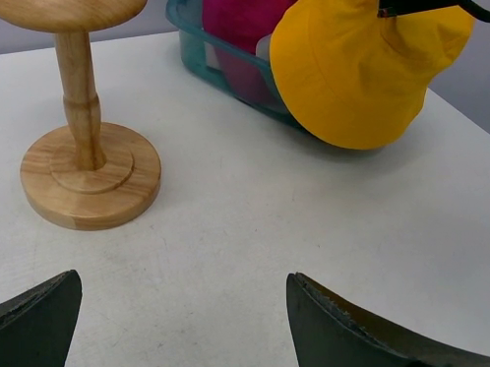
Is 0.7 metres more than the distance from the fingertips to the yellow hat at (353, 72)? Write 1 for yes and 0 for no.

1

